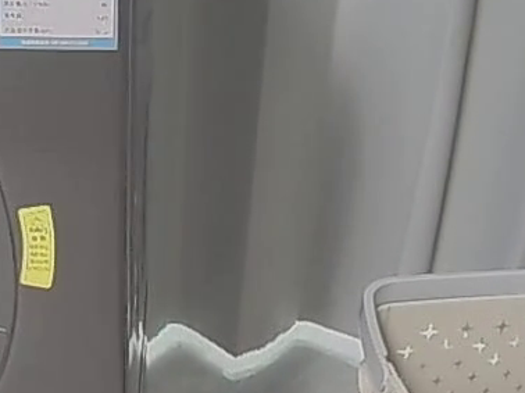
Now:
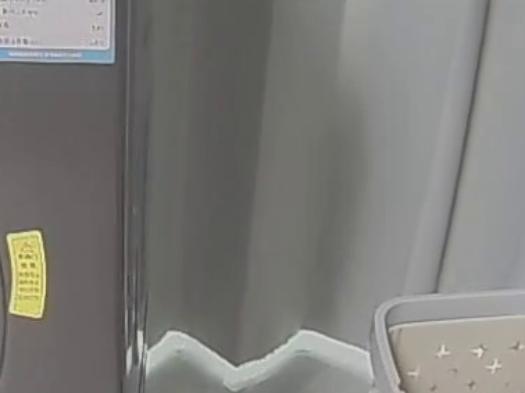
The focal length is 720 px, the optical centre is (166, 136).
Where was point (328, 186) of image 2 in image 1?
[322, 178]
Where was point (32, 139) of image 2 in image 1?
[42, 121]
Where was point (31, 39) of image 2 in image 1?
[42, 29]
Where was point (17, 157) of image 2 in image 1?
[28, 139]
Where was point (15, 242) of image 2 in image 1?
[27, 216]
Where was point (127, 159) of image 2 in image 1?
[129, 138]
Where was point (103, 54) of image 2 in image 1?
[107, 43]
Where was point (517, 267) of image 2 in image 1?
[507, 255]
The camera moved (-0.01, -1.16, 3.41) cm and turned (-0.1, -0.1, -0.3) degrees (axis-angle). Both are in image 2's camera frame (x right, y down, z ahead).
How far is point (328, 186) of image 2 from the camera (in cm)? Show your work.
Same point in image 1: (322, 178)
Lens distortion: small
With the camera's turn undone = (322, 178) rotated by (0.1, 0.1, 0.3) degrees = (323, 178)
Parallax in y = 178 - 186 = -8 px, too small to triangulate
Depth by eye: about 103.6 cm
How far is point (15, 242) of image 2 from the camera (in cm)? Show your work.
Same point in image 1: (27, 216)
Lens distortion: small
With the camera's turn undone = (27, 216) rotated by (0.1, 0.1, 0.3) degrees = (28, 214)
Parallax in y = 214 - 242 = -28 px
Pixels from centre = 214 - 136 = 78 px
Depth = (focal length * move down - pixels from centre * move ahead) / parallax = (720 * (-1.16) - 78 * 3.41) / (-28) = (-835.2 - 265.98) / (-28) = -1101.18 / (-28) = 39.3 cm
